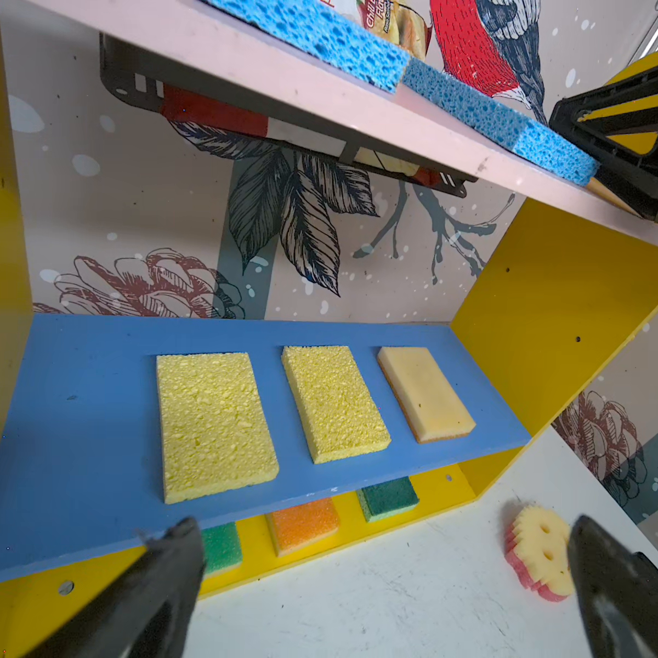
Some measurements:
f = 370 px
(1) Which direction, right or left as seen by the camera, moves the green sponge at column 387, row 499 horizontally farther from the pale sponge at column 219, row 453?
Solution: right
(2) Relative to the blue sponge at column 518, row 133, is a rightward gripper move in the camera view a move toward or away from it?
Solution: toward
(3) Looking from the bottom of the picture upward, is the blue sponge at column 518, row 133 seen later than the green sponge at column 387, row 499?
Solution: yes
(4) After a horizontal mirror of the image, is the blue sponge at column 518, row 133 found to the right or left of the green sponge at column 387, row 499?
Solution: left
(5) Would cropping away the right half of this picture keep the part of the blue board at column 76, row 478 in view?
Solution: yes
